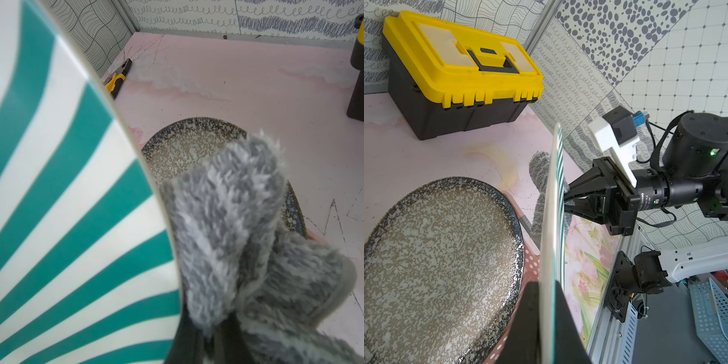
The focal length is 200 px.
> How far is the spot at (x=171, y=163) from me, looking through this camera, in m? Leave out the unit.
0.313
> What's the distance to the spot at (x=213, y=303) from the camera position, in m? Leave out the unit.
0.069
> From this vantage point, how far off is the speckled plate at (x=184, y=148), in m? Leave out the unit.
0.307
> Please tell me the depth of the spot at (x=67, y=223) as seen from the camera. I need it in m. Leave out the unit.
0.084
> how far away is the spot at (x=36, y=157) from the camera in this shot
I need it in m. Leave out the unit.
0.071
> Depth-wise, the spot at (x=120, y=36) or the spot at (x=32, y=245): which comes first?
spot at (x=32, y=245)
